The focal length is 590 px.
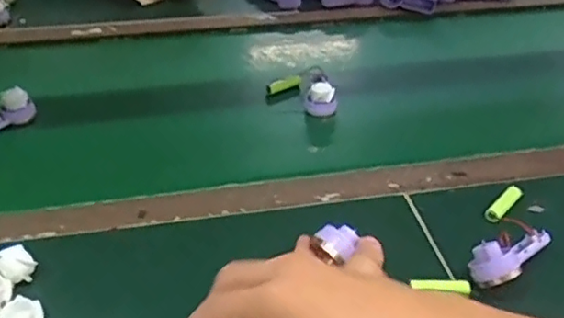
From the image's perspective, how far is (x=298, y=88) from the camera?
0.791 m

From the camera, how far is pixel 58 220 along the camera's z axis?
55.5 centimetres

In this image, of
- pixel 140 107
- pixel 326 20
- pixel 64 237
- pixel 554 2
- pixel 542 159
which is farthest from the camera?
pixel 554 2

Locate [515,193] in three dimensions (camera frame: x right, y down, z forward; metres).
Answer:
(0.232, 0.034, 0.587)

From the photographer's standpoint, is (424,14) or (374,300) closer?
(374,300)

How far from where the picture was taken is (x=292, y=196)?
0.596 m

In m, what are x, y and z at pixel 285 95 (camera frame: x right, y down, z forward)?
(0.004, -0.084, 0.777)

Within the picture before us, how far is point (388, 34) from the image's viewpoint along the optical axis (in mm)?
944

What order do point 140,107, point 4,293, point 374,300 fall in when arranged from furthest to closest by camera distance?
point 140,107 → point 4,293 → point 374,300

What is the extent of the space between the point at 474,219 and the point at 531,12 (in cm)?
62.6

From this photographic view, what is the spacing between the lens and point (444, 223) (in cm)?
56.7

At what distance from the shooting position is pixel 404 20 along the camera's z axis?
3.098 ft

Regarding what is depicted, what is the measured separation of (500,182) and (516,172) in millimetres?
31

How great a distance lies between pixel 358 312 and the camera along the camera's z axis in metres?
0.310

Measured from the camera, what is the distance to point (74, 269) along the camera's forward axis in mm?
546

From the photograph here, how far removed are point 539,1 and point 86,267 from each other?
90.5 cm

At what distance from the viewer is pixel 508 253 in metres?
0.495

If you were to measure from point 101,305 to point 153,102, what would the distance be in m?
0.290

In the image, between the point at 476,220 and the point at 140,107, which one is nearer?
the point at 476,220

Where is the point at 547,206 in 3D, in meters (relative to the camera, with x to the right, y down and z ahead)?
(0.266, 0.047, 0.592)

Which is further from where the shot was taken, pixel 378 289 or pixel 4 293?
pixel 4 293

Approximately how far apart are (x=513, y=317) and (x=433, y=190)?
0.972 feet

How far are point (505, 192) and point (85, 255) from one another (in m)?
0.411
